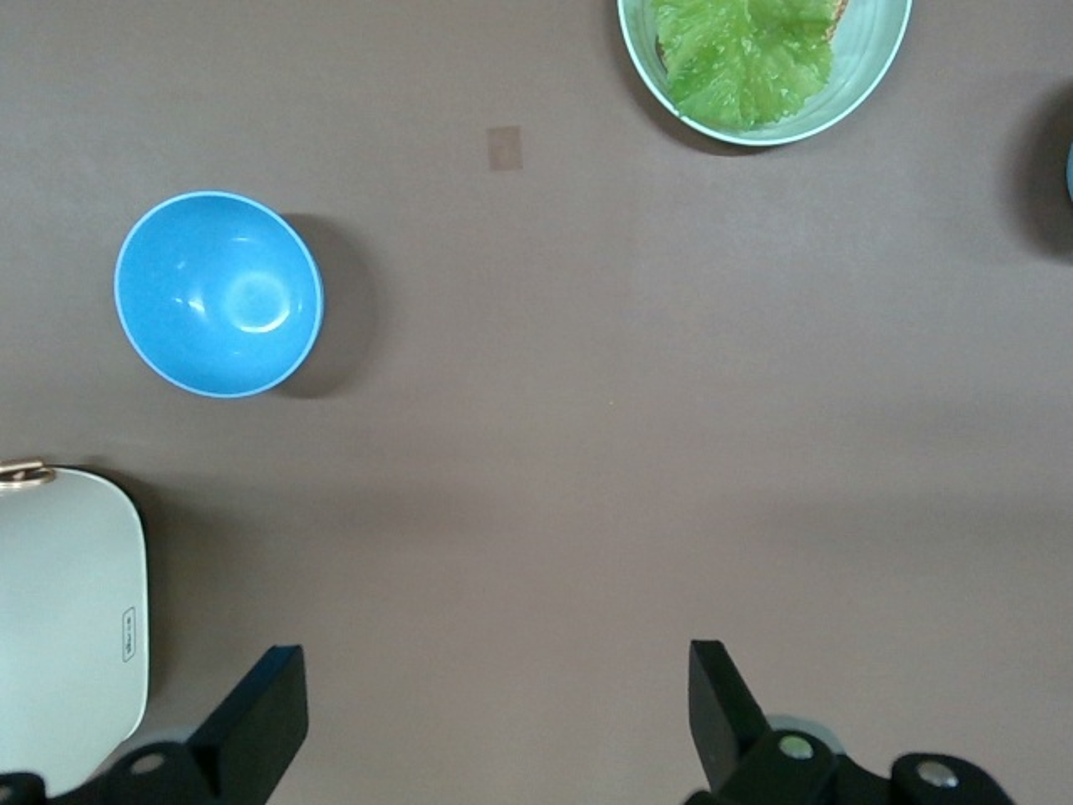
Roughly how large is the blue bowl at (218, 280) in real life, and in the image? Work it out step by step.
True size ≈ 13.5 cm
Edge pixels: (142, 218), (293, 370)
Apparent size = √((293 − 142)² + (370 − 218)²) = 214 px
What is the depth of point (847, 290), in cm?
48.7
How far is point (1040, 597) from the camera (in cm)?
53.7
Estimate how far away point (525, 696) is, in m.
0.54
